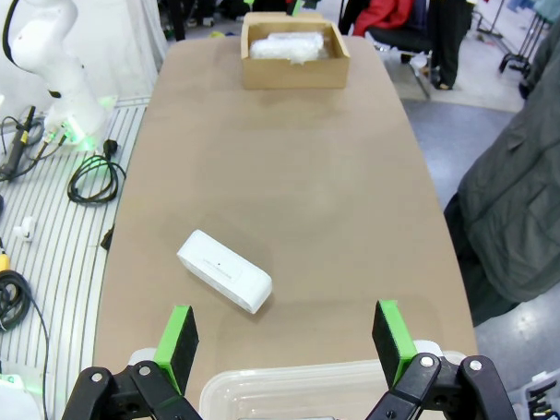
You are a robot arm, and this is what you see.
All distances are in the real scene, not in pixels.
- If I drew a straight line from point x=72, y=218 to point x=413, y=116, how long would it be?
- 2.098 m
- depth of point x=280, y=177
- 0.614 m
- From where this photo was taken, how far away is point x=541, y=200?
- 0.466 m
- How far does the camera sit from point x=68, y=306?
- 0.596 m
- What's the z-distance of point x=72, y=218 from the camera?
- 0.713 m
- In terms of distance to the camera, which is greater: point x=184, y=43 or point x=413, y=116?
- point x=413, y=116
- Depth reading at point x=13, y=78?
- 1.589 m
